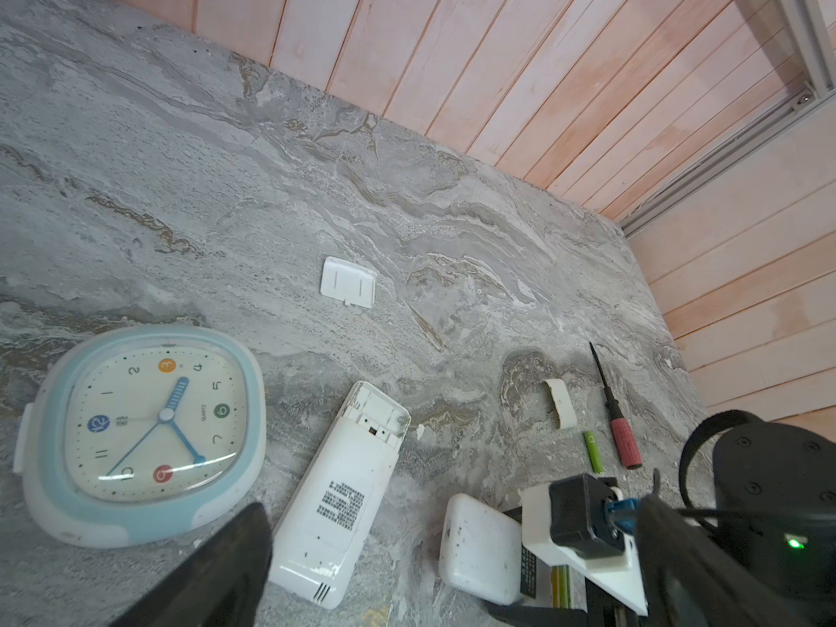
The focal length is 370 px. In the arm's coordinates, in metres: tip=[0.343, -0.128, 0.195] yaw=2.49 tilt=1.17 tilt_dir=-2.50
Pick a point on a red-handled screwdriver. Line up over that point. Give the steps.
Red-handled screwdriver: pixel (628, 450)
Spot straight below the gripper: (274, 564)
Offset right in the picture: about 0.377 m
Offset up in the picture: about 0.116 m
Picture right, in the arm's axes = (cos(yaw), sin(yaw)) = (cos(2.49), sin(2.49)) = (-0.795, 0.606)
Picture up, in the arm's axes = (-sin(yaw), cos(yaw)) = (-0.606, -0.795)
Move = offset right * picture right + offset up * picture up = 0.377 * (-0.795, 0.606) + 0.116 * (-0.606, -0.795) = (-0.370, 0.136) m
Goal = tip + move = (0.343, -0.128) + (-0.370, 0.136) = (-0.027, 0.008) m
Distance to move = sqrt((-0.370)^2 + 0.136^2) = 0.394 m
Lined up before moving (within 0.02 m)? 0.394 >= 0.02, so no
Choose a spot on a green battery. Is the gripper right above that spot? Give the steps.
Green battery: pixel (588, 433)
Spot straight below the gripper: (274, 564)
Offset right in the picture: about 0.318 m
Offset up in the picture: about 0.127 m
Picture right, in the arm's axes = (cos(yaw), sin(yaw)) = (cos(2.49), sin(2.49)) = (-0.795, 0.606)
Picture up, in the arm's axes = (-sin(yaw), cos(yaw)) = (-0.606, -0.795)
Move = offset right * picture right + offset up * picture up = 0.318 * (-0.795, 0.606) + 0.127 * (-0.606, -0.795) = (-0.330, 0.092) m
Goal = tip + move = (0.343, -0.128) + (-0.330, 0.092) = (0.013, -0.036) m
Distance to move = sqrt((-0.330)^2 + 0.092^2) = 0.343 m
Lined up (within 0.02 m)? 0.343 >= 0.02, so no
